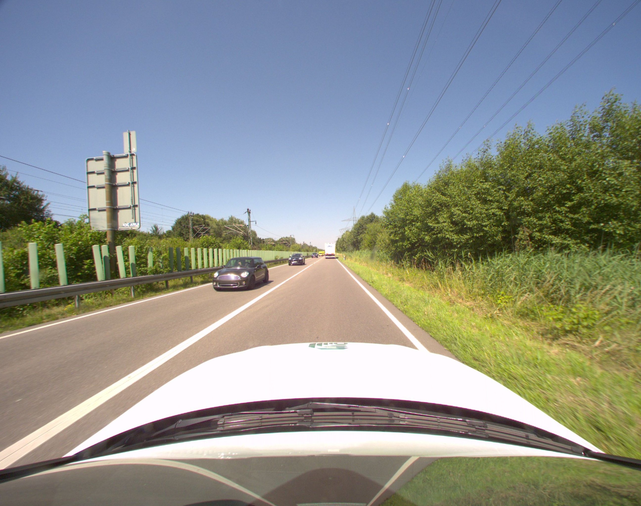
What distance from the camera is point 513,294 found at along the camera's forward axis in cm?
534

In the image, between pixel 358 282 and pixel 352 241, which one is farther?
pixel 352 241

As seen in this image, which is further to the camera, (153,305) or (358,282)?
(358,282)

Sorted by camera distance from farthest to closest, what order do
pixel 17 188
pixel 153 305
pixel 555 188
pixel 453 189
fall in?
1. pixel 17 188
2. pixel 453 189
3. pixel 555 188
4. pixel 153 305

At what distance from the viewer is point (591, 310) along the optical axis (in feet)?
14.4

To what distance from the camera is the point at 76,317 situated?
20.1 ft

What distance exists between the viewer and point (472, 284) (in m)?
7.31

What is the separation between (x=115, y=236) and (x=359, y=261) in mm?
25534

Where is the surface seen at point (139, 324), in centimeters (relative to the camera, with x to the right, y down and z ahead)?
(-414, 160, 536)

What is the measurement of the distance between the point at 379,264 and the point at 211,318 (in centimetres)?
2009

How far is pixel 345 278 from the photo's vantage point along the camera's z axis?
1453 cm

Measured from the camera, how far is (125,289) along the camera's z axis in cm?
975

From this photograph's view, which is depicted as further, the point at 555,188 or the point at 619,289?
the point at 555,188

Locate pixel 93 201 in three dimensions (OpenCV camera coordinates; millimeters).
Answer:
(-10091, -2147, 10470)

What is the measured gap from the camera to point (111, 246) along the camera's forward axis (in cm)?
1015

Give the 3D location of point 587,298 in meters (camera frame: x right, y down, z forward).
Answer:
(4.99, 0.89, 4.56)

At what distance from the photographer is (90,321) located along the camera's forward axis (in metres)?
5.83

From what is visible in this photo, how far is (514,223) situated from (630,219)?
3.37 m

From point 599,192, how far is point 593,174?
1256 mm

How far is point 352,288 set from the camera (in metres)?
10.3

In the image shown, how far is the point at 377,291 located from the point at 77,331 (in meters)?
8.42

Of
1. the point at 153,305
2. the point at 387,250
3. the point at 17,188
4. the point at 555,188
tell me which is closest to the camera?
the point at 153,305

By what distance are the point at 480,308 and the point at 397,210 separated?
546 inches
